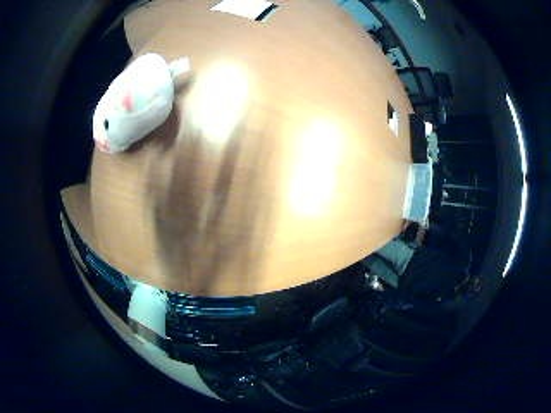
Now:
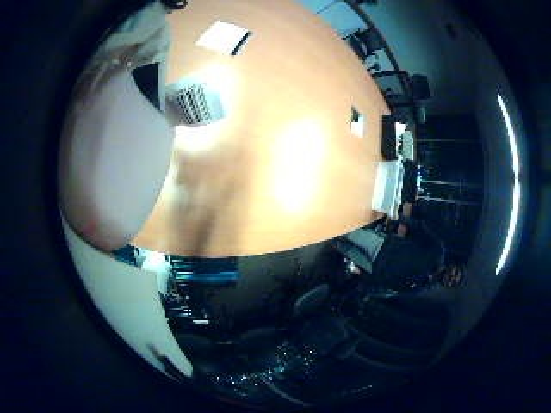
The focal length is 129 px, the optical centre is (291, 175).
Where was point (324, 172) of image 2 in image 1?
[368, 177]
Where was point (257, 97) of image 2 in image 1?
[291, 70]
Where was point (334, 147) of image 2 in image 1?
[377, 145]
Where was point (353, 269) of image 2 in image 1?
[377, 285]
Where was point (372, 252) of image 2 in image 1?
[400, 264]
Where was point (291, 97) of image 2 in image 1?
[331, 78]
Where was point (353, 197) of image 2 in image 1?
[390, 205]
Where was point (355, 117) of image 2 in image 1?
[390, 114]
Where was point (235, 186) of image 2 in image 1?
[259, 200]
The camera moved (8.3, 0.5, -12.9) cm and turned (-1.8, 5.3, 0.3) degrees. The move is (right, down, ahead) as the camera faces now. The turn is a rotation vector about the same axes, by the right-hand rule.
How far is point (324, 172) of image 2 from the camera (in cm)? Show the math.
Same point in image 1: (368, 177)
Lens distortion: too large to triangulate
Estimated depth ≈ 56.0 cm
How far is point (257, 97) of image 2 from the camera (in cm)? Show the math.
Same point in image 1: (291, 70)
Lens distortion: too large to triangulate
Estimated depth ≈ 35.6 cm
